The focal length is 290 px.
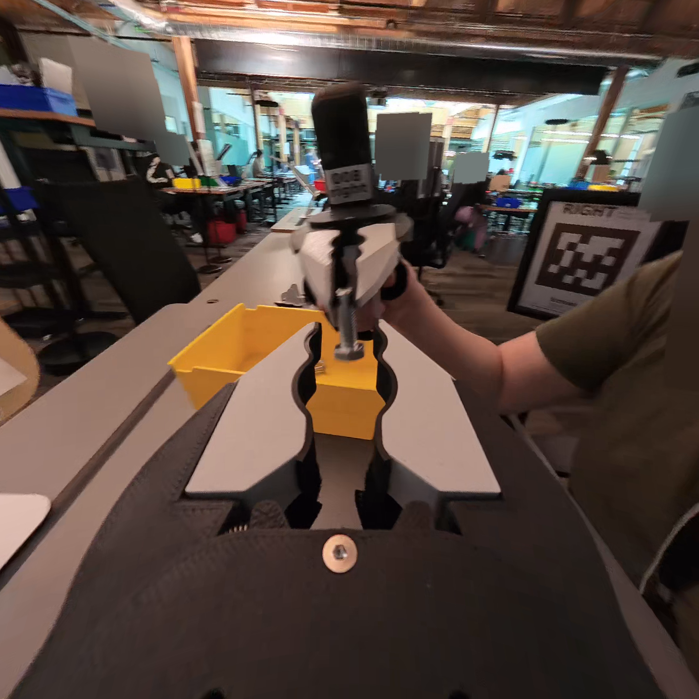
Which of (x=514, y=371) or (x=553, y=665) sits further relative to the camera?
(x=514, y=371)

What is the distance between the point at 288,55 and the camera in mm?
4860

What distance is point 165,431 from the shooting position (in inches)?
16.30

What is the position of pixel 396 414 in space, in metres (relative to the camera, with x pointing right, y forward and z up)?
(0.013, 0.082, -0.018)

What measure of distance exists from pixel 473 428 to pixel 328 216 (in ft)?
0.715

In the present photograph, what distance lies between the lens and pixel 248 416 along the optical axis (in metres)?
0.082

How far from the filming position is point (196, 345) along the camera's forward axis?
42.7 centimetres

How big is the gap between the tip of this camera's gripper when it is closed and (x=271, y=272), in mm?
1096

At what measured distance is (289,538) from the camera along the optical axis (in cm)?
5.2

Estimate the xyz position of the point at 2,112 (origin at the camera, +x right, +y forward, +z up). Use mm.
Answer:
(-1742, 1474, 1190)

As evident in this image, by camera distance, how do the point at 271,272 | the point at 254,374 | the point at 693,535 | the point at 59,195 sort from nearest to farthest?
the point at 254,374, the point at 693,535, the point at 59,195, the point at 271,272

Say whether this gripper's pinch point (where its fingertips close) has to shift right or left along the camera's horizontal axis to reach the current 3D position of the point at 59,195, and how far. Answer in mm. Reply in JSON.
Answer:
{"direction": "left", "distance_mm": 680}

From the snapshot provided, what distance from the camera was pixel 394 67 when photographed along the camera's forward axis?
492.9 cm

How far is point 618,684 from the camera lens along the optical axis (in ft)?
0.129

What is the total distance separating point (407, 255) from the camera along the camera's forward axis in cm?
219.4

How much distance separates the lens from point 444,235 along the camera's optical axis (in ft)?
7.112

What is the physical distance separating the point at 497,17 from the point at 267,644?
21.532ft

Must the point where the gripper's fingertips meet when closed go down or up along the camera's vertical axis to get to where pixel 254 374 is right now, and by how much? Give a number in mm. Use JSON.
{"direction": "down", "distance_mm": 23}

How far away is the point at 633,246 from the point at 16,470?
1088mm

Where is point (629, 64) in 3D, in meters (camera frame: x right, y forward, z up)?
(4.221, 4.418, 4.292)

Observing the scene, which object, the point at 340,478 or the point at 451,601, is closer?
the point at 451,601

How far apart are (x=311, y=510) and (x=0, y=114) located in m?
2.487

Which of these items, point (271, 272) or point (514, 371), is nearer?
point (514, 371)

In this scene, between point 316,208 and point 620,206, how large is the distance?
2.400m

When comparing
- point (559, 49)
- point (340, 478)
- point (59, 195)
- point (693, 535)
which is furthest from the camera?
point (559, 49)

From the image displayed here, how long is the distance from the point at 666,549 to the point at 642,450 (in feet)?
0.267

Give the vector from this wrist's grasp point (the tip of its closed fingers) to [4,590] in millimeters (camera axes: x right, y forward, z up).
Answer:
(-299, 102, -224)
